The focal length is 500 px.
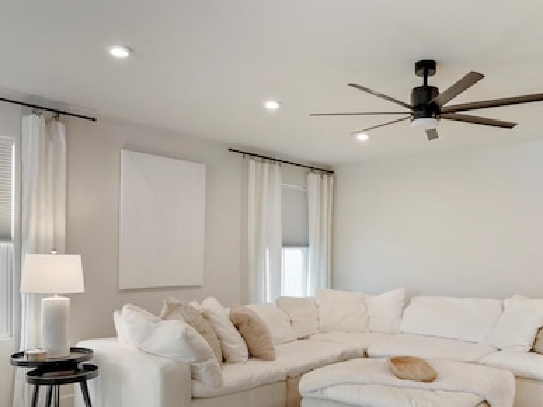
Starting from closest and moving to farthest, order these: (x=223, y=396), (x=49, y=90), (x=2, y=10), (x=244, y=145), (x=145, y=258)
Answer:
(x=2, y=10)
(x=223, y=396)
(x=49, y=90)
(x=145, y=258)
(x=244, y=145)

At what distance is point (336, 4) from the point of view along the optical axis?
248 cm

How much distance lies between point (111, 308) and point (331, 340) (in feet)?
6.99

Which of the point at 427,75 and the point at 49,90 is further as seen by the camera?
the point at 49,90

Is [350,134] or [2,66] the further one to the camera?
[350,134]

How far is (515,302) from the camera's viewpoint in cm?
438

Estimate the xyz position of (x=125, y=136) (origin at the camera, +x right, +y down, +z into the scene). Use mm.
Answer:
(-1314, -591, 4841)

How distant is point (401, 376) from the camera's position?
314 centimetres

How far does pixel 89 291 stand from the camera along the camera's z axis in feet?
14.6

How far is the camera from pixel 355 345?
4.69m

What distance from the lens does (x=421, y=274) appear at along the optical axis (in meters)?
5.85

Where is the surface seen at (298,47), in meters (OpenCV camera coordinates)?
(0.17, -0.90, 2.99)

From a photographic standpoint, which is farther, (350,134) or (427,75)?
(350,134)

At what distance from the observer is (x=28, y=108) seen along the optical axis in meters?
4.24

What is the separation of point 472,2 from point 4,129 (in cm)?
346

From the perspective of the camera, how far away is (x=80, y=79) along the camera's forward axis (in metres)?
3.75

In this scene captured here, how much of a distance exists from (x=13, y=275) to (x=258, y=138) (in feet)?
8.46

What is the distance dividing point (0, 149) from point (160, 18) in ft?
6.82

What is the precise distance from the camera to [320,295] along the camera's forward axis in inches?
222

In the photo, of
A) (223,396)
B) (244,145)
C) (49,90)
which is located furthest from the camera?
(244,145)

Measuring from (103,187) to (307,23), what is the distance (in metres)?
2.68

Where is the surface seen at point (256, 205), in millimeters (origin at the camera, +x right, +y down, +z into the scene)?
(-158, 37, 5748)

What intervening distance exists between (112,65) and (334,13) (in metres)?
1.60
